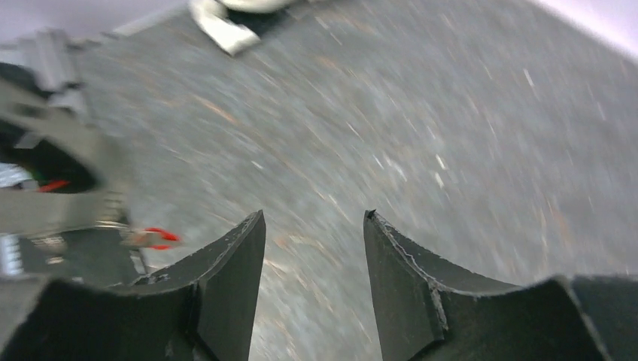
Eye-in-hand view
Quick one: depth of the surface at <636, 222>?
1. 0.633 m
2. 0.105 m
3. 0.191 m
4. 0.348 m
4. 0.348 m
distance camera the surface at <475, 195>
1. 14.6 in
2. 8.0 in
1. 14.6 in
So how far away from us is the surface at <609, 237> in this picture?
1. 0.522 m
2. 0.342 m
2. 0.342 m
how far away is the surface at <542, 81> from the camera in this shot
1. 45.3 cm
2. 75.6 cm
1. 45.3 cm
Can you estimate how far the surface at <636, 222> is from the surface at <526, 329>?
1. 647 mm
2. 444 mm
2. 444 mm
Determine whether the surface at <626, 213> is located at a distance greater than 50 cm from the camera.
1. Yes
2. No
2. No
